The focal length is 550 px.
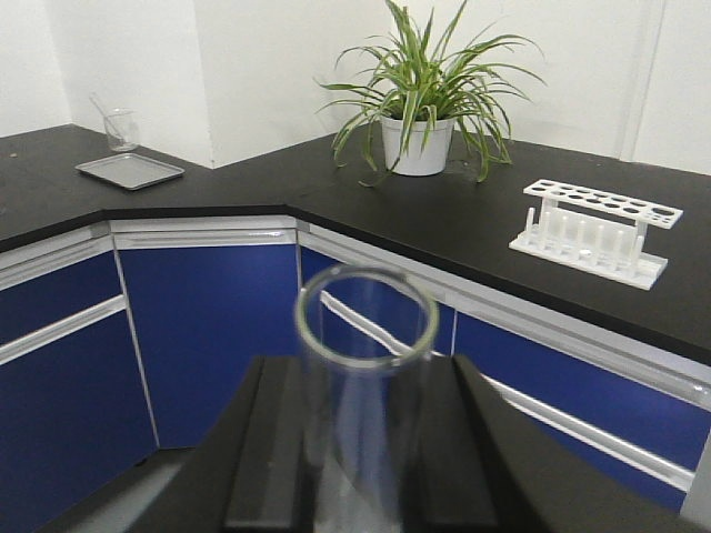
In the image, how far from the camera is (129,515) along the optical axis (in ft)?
4.323

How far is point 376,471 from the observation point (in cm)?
8.9

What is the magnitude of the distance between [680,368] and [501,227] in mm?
377

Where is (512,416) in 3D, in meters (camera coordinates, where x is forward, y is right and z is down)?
(0.090, 0.026, 0.028)

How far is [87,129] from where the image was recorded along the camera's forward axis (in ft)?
5.397

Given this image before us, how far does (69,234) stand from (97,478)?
0.612 m

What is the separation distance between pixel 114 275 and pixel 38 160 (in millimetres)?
429

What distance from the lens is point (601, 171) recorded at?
128.4cm

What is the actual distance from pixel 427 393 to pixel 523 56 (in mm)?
1502

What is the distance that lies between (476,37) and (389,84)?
0.355 m

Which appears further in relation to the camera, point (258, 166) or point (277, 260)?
point (258, 166)

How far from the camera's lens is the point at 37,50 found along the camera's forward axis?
1.583 m

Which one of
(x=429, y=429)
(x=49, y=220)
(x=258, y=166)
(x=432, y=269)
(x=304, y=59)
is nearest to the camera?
(x=429, y=429)

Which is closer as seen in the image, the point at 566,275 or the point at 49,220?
the point at 566,275

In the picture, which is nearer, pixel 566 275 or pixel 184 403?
pixel 566 275

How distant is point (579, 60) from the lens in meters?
1.358

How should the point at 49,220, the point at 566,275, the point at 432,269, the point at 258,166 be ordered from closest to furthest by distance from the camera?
the point at 566,275
the point at 432,269
the point at 49,220
the point at 258,166

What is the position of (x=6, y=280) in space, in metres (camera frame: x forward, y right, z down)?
(1.009, -0.636, 0.058)

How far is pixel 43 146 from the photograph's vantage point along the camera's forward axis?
1.475 metres

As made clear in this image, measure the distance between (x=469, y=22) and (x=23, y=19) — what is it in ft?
4.036

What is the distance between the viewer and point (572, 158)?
137.9cm

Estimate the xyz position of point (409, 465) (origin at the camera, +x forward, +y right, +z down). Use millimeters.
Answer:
(86, 8, 34)

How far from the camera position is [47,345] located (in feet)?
3.630
